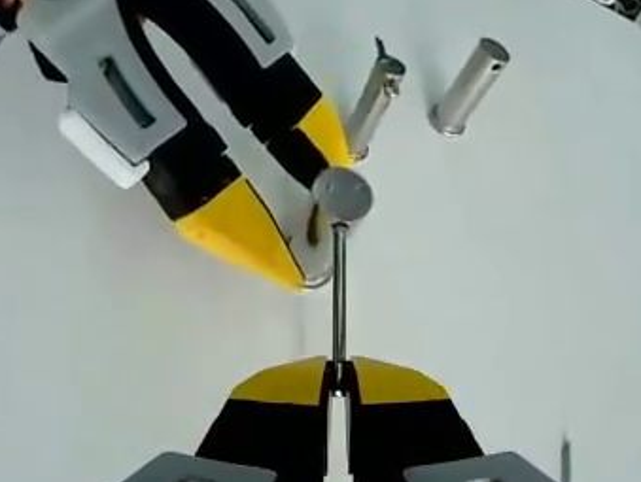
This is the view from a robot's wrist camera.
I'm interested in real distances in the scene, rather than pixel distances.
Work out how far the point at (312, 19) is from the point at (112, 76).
7.7 in
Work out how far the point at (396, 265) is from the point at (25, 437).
7.4 in
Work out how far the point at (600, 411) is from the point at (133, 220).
10.7 in
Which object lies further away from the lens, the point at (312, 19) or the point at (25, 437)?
The point at (312, 19)
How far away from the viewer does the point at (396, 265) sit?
7.4 in
